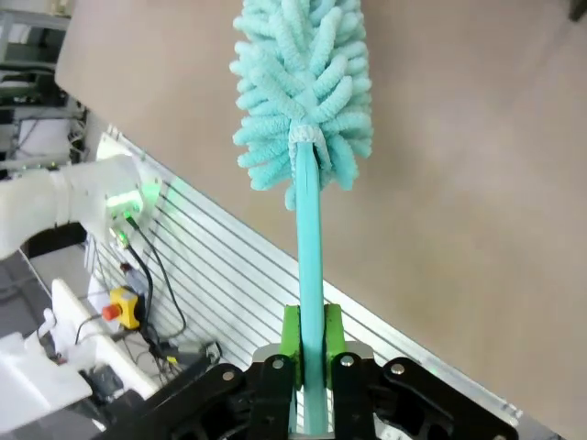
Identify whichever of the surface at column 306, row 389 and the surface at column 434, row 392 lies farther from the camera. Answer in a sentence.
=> Of the surface at column 306, row 389 and the surface at column 434, row 392, the camera is farther from the surface at column 306, row 389.
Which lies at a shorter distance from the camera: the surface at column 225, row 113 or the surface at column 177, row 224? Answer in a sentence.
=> In the depth comparison of the surface at column 225, row 113 and the surface at column 177, row 224, the closer one is the surface at column 225, row 113.
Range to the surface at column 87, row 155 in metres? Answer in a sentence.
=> The image puts the surface at column 87, row 155 at a depth of 1.871 metres.
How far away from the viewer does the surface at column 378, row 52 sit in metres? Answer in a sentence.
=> The camera is separated from the surface at column 378, row 52 by 0.292 metres.
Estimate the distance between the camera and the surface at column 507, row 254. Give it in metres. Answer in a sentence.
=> The surface at column 507, row 254 is at a depth of 0.279 metres.
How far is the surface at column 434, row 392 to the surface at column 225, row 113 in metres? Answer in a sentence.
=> A straight line from the surface at column 434, row 392 to the surface at column 225, row 113 would be 0.371 metres long.
